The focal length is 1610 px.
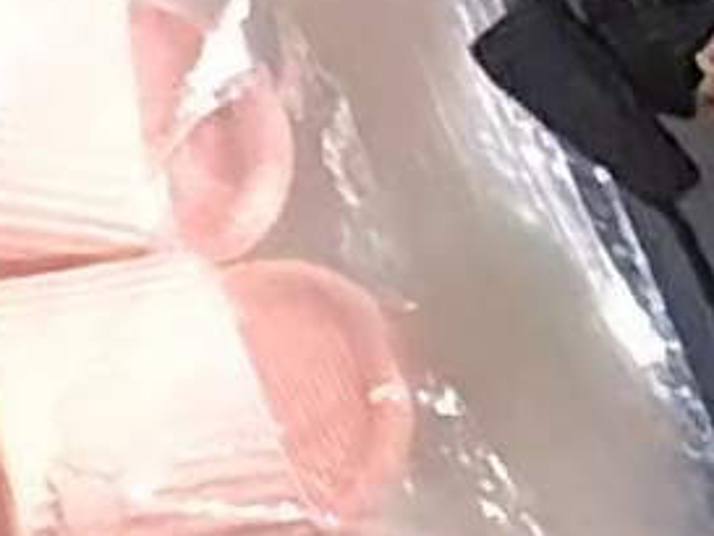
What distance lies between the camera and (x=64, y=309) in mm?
423

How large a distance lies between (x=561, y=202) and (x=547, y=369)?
0.185 feet

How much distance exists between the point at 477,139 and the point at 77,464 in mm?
187

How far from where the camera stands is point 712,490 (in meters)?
0.492

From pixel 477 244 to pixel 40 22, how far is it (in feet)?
0.488

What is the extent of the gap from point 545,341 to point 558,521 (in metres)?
0.061

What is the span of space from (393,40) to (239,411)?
0.493ft

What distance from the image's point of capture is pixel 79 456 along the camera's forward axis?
0.403 meters

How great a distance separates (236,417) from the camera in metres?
0.432

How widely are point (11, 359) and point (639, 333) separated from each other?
0.659 ft

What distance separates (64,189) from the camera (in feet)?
1.491

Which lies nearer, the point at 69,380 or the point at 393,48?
the point at 69,380

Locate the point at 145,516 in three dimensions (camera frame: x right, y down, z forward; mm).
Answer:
(-54, 64, 409)

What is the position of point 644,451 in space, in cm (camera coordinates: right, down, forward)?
(8.5, 5.5, 49.5)

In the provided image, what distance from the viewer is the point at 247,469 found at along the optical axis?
1.384 feet

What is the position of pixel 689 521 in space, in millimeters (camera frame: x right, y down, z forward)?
(96, 75, 489)

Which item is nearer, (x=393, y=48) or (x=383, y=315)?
(x=383, y=315)

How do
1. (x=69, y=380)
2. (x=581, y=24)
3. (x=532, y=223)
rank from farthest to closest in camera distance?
(x=532, y=223)
(x=581, y=24)
(x=69, y=380)

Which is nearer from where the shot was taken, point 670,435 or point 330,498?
point 330,498

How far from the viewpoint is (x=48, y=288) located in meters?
0.424

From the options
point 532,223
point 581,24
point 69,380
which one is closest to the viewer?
point 69,380

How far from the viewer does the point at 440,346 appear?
18.78 inches

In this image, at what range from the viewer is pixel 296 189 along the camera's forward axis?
49.3 cm
